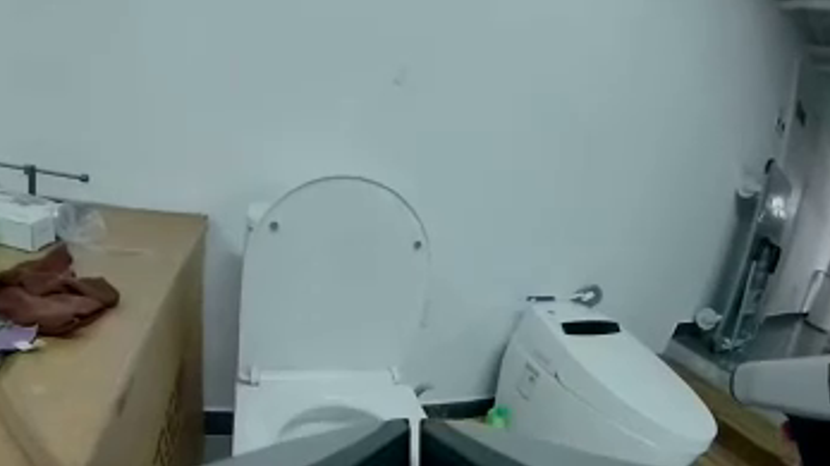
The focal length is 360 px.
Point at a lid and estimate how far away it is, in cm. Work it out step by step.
Location: (338, 261)
Edge pixels: (242, 278), (426, 278)
Size in the image = 426 - 242 = 184 px
Physical size ≈ 35.0 cm
Depth = focal length · physical size / size in the image = 360 · 35.0 / 184 = 68.5 cm
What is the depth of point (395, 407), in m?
0.67
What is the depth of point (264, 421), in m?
0.55
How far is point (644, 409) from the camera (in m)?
0.74
